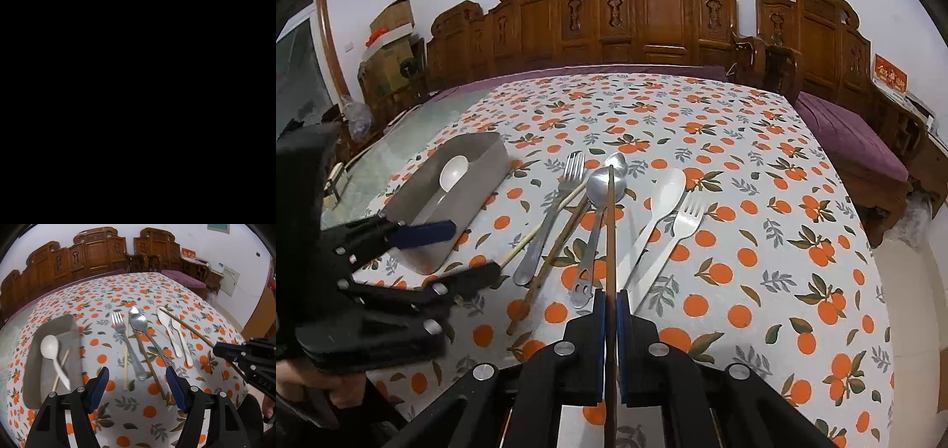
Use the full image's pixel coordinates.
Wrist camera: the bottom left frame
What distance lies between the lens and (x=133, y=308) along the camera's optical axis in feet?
0.92

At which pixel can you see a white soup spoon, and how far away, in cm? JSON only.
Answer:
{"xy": [50, 347], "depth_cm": 18.6}

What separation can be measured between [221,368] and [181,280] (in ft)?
3.05

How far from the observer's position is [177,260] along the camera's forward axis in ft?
3.72

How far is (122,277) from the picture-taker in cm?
53.4

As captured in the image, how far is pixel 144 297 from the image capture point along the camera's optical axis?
36.1 centimetres

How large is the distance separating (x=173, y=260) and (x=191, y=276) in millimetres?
373

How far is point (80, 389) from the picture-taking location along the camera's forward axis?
0.228 feet

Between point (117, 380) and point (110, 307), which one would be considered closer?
point (117, 380)

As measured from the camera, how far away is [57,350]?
188mm

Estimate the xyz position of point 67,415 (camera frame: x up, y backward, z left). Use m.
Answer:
(-0.130, -0.121, 0.123)

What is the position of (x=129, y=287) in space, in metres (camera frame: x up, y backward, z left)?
(0.237, -0.424, 0.036)

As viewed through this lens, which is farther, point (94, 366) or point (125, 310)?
point (125, 310)

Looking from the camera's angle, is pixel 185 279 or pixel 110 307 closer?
pixel 110 307

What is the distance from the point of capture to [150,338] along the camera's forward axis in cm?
23.3

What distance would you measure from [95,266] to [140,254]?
0.60m

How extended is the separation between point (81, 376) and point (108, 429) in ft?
0.35

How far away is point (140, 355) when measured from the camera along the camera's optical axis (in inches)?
8.21
